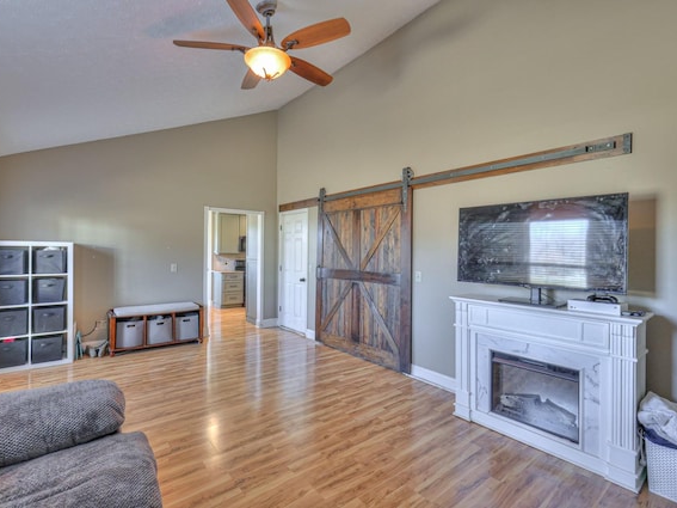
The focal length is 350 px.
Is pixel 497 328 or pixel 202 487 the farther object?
pixel 497 328

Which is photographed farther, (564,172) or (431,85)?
(431,85)

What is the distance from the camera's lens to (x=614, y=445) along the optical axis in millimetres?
2288

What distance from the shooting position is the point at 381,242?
4.41m

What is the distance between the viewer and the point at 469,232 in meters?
3.22

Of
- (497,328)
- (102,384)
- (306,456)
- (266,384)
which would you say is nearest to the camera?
(102,384)

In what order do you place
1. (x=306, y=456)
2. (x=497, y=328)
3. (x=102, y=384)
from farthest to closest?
1. (x=497, y=328)
2. (x=306, y=456)
3. (x=102, y=384)

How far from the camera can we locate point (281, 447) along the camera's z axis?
2529 millimetres

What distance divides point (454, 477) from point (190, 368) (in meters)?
3.13

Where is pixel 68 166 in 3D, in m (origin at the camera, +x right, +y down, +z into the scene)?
(-3.63, -1.17, 4.54)

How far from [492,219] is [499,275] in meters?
0.49

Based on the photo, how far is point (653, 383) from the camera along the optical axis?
249 cm

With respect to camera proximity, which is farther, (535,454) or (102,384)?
(535,454)

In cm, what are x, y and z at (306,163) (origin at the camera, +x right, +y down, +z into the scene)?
(-54, -150, 573)

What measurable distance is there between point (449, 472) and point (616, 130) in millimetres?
2711

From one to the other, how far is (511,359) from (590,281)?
32.4 inches

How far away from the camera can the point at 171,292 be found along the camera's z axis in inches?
212

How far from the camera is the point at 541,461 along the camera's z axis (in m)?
2.49

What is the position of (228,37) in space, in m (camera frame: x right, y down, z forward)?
(-1.02, -2.01, 3.20)

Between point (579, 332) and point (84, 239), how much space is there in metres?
5.68

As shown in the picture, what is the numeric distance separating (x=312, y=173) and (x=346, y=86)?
137cm

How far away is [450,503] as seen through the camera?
2.04 meters

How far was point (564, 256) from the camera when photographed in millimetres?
2664
